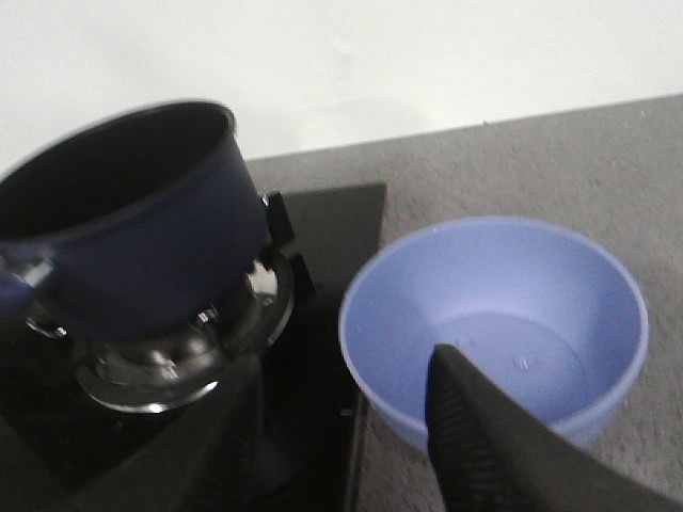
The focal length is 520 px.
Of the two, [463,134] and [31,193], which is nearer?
[31,193]

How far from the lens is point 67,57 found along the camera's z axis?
0.574 meters

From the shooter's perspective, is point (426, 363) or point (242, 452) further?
point (426, 363)

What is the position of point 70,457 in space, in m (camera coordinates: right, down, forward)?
(-0.177, 0.137, 0.339)

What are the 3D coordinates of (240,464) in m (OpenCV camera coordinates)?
(-0.018, 0.039, 0.093)

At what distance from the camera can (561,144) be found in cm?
50.5

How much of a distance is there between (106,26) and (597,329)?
544 mm

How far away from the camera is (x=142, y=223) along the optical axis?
0.278 m

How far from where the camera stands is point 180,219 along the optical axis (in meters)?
0.292

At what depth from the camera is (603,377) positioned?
0.266 m

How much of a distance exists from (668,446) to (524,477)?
0.252 m

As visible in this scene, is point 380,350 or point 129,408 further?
point 129,408

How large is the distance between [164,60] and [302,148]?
0.176 meters

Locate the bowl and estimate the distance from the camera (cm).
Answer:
(496, 321), 33.7 cm

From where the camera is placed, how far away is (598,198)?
1.414 feet

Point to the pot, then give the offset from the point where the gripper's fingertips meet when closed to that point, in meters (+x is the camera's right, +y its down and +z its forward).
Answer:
[151,236], offset (-0.106, -0.036, 0.167)

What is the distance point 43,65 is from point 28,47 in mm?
22

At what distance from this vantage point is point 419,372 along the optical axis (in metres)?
0.323

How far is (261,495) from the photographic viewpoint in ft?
0.950
